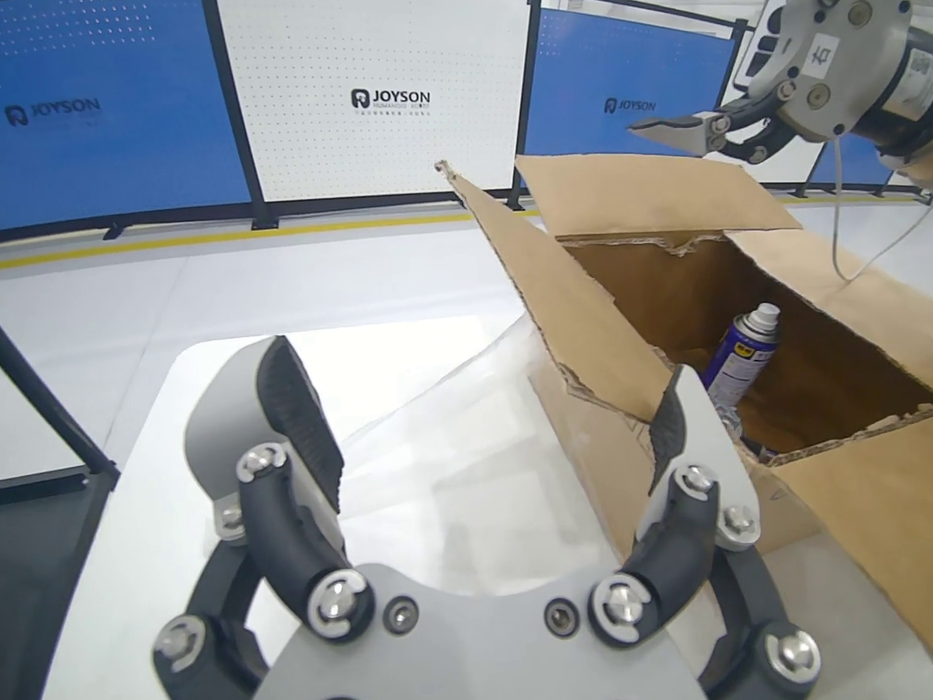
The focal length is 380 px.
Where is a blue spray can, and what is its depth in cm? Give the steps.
Position in the image: (748, 348)
Endpoints: (723, 338), (762, 367)
Apparent size = sqrt((762 - 723)**2 + (367 - 338)**2) = 49 px
Actual size ~ 4.3 cm
Depth = focal length * actual size / apparent size = 380 * 4.3 / 49 = 33.3 cm
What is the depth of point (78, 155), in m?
1.58
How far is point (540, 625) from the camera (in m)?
0.06
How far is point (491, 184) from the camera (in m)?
2.36
